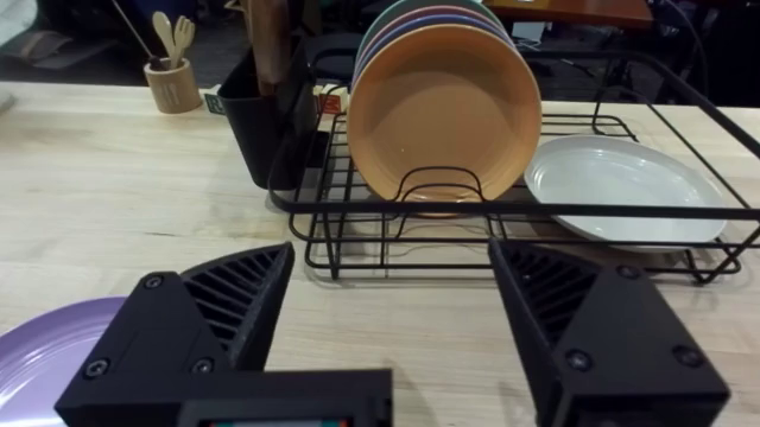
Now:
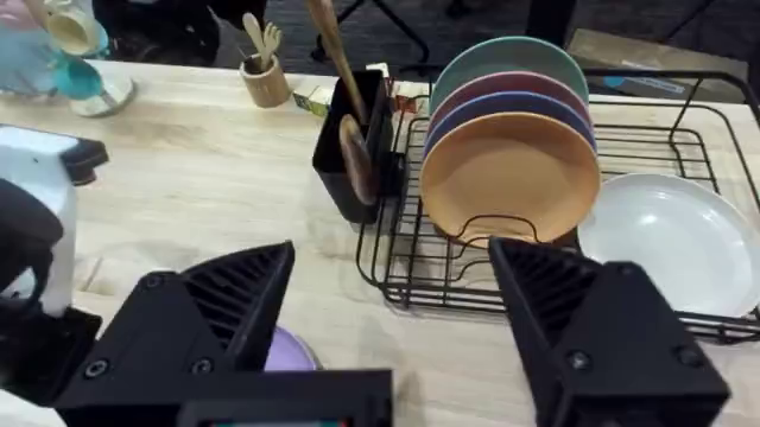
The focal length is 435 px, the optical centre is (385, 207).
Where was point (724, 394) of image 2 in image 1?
on the gripper
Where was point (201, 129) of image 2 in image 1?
[89, 132]
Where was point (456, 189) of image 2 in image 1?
[388, 140]
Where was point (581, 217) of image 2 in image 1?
[526, 164]
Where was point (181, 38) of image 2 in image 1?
hidden
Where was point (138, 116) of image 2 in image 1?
[11, 123]
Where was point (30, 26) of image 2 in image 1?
out of view
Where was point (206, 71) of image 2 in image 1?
[104, 88]
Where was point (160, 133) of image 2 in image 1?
[36, 136]
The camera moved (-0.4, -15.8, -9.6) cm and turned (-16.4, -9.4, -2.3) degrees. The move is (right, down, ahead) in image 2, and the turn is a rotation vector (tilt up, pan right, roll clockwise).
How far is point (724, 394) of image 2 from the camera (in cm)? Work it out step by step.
Match in image 1: it moves with the camera, so can't triangulate
Depth by eye ≈ 10.6 cm
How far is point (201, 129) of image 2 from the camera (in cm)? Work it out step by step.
Match in image 1: (89, 132)
Lens distortion: small
With the camera's turn undone = (89, 132) rotated by (16.4, 9.4, 2.3) degrees = (168, -4)
Parallax in y = -4 - 129 = -133 px
Pixels from centre = -4 - 207 = -211 px
Depth = (focal length × move down - pixels from centre × move ahead) / parallax = (435 × (-15.8) - (-211) × (-9.6)) / (-133) = (-6873 - 2025.6) / (-133) = -8898.6 / (-133) = 66.9 cm
